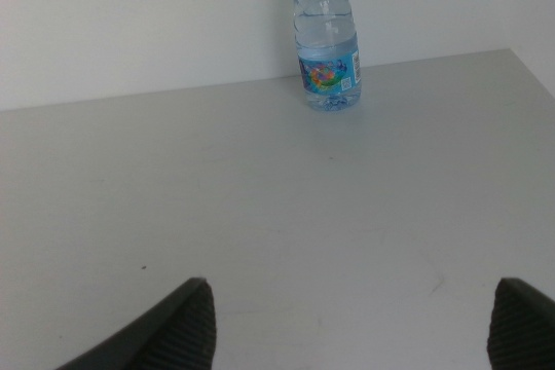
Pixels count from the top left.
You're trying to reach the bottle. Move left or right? left
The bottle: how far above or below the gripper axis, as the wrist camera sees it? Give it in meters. up 0.053 m
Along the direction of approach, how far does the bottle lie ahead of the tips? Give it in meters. 0.396 m
